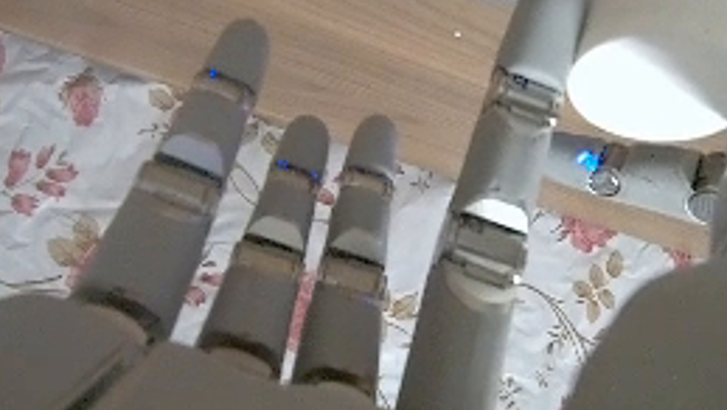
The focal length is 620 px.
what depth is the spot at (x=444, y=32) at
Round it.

Around 38 cm.

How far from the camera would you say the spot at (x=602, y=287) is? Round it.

Around 59 cm.

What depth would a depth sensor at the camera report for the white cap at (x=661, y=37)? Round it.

Around 14 cm.

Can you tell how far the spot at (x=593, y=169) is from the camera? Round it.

Around 20 cm.

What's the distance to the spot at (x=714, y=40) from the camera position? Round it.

Around 13 cm.

